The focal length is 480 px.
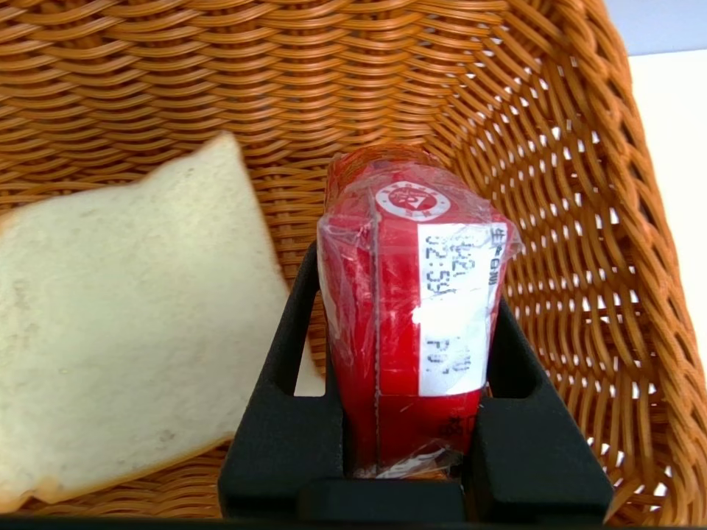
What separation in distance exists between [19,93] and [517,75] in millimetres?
172

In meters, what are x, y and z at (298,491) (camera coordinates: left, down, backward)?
(0.008, 0.033, -0.069)

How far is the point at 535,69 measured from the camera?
16.5 centimetres

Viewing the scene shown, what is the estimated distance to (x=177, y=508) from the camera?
0.16 m

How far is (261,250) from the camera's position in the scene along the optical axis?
0.18 meters

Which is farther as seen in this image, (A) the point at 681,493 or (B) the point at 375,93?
(B) the point at 375,93

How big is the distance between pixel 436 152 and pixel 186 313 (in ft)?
0.41

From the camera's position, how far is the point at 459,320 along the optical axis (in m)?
0.08

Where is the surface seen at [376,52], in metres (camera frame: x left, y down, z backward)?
(-0.008, -0.076, -0.172)

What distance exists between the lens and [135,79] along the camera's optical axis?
165mm

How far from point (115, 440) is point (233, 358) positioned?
47 millimetres

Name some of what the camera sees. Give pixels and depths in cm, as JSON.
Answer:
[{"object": "red drink carton", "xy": [414, 309], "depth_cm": 7.6}]

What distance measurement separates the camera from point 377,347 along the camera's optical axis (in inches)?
3.08

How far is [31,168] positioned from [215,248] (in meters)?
0.09

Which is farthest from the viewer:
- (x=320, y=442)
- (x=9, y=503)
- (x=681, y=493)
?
(x=9, y=503)

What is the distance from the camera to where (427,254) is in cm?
7.3

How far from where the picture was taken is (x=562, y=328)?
165 mm
